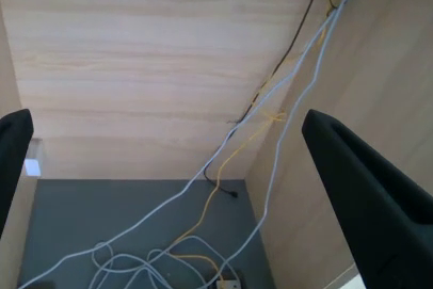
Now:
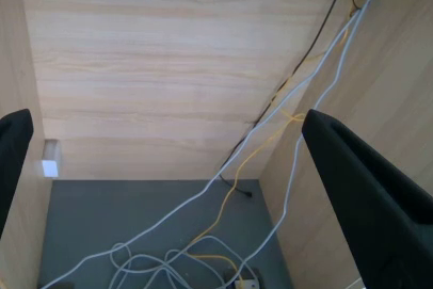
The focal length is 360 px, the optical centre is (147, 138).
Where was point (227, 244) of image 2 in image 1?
[210, 244]
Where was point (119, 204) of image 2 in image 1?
[103, 203]
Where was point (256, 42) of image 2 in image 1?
[235, 41]
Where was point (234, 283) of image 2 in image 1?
[215, 283]
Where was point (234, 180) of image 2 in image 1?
[216, 180]
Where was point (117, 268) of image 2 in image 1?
[98, 267]
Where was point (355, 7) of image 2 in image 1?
[332, 7]
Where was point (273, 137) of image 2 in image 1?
[256, 136]
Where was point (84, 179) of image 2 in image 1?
[69, 178]
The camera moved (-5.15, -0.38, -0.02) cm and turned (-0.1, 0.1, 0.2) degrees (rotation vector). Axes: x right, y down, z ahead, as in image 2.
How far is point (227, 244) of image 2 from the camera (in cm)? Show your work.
Match in image 1: (210, 244)
Lens distortion: small
With the camera's turn undone = (210, 244) rotated by (0.1, -0.1, -0.2) degrees = (210, 243)
Shift in x = 210 - 227 = -17 px
Pixels from centre = 210 - 147 = 63 px
Depth = (focal length × move right - pixels from centre × move ahead) / shift = (360 × (-5.15) - 63 × (-0.02)) / (-17) = (-1854 - (-1.26)) / (-17) = -1852.74 / (-17) = 109.0 cm
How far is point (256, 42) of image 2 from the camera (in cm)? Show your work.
Match in image 1: (235, 41)
Lens distortion: small
With the camera's turn undone = (235, 41) rotated by (0.1, -0.1, -0.2) degrees = (234, 40)
Shift in x = 234 - 256 = -22 px
Pixels from centre = 234 - 147 = 87 px
Depth = (focal length × move right - pixels from centre × move ahead) / shift = (360 × (-5.15) - 87 × (-0.02)) / (-22) = (-1854 - (-1.74)) / (-22) = -1852.26 / (-22) = 84.2 cm
